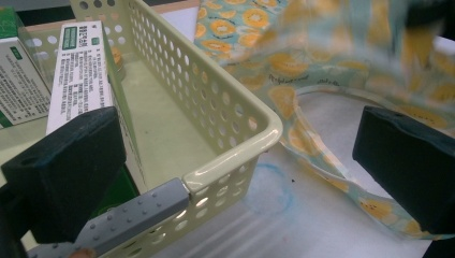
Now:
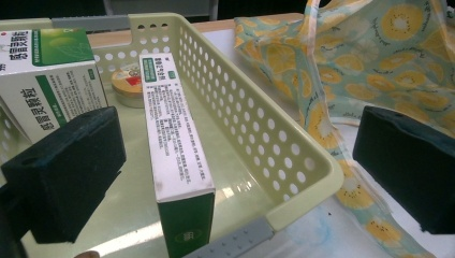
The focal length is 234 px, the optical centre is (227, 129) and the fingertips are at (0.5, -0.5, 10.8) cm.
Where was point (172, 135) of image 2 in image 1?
[79, 99]
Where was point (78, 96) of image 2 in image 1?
[7, 79]
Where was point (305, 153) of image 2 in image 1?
[247, 112]
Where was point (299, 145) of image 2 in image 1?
[242, 105]
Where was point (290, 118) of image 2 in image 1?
[231, 77]
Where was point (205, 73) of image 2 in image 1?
[155, 47]
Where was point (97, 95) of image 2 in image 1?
[30, 77]
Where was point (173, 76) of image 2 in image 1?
[96, 42]
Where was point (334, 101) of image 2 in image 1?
[308, 71]
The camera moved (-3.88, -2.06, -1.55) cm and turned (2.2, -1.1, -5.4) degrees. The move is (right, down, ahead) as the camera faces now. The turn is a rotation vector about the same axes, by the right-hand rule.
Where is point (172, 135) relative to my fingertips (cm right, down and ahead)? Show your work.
In image 1: (79, 99)
Lens distortion: small
Without the rotation = (79, 99) rotated by (-2.2, 1.1, 5.4) degrees = (89, 95)
Disparity in x = 89 - 172 = -83 px
Pixels from centre = 89 - 227 = -138 px
Depth = (focal length * move right - pixels from centre * move ahead) / disparity = (234 * (-3.88) - (-138) * (-1.55)) / (-83) = (-907.92 - 213.9) / (-83) = -1121.82 / (-83) = 13.5 cm
Right of the camera = (x - centre x) * depth / focal length = (172 - 227) * 13.5 / 234 = -3.2 cm
Down from the camera = (y - centre y) * depth / focal length = (135 - 129) * 13.5 / 234 = 0.3 cm
From the fingertips = (right, down, depth) - fingertips = (-3.2, 0.3, 13.5) - (0.5, -0.5, 10.8) = (-3.7, 0.8, 2.7) cm
Would closing now pinch that exact spot? no
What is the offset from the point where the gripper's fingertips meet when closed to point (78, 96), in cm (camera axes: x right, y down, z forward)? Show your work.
In image 1: (7, 79)
Lens distortion: small
Without the rotation = (7, 79) rotated by (-2.2, 1.1, 5.4) degrees = (22, 69)
Disparity in x = 22 - 78 = -56 px
Pixels from centre = 22 - 227 = -205 px
Depth = (focal length * move right - pixels from centre * move ahead) / disparity = (234 * (-3.88) - (-205) * (-1.55)) / (-56) = (-907.92 - 317.75) / (-56) = -1225.67 / (-56) = 21.9 cm
Right of the camera ~ -14.1 cm
Down from the camera ~ -3.1 cm
From the fingertips = (right, down, depth) - fingertips = (-14.1, -3.1, 21.9) - (0.5, -0.5, 10.8) = (-14.6, -2.6, 11.1) cm
Would closing now pinch that exact spot? no
